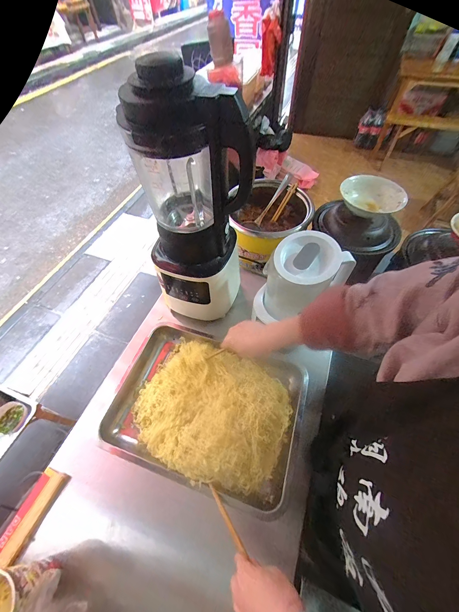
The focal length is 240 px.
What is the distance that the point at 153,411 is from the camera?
0.502m

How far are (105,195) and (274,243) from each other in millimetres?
2305

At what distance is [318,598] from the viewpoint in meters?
0.390

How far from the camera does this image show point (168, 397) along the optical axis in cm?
50.7

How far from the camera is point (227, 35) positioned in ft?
3.862

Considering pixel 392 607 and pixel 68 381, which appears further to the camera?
pixel 68 381

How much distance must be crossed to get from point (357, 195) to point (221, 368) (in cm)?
60.8

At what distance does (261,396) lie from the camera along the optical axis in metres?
0.504

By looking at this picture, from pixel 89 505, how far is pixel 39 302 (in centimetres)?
132.2

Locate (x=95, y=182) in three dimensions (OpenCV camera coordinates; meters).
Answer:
(-1.310, -1.205, 2.384)

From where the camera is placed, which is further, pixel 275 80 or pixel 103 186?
pixel 103 186

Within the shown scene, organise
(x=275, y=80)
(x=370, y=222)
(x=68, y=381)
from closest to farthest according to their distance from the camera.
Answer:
(x=370, y=222), (x=68, y=381), (x=275, y=80)

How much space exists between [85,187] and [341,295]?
9.136 feet

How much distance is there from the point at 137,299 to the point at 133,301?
0.032 meters

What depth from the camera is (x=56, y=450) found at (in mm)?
1267

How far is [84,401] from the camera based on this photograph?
55.88 inches

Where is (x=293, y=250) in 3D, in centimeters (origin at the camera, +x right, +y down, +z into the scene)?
(12.9, -11.3, 49.3)

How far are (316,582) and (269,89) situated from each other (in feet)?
7.528

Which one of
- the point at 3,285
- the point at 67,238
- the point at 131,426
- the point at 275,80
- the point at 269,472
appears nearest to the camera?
the point at 269,472

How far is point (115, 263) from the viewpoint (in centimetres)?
190.2

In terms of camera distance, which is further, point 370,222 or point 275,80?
point 275,80

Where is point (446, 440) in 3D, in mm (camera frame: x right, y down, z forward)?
(182, 112, 204)

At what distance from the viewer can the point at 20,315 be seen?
1.639 meters
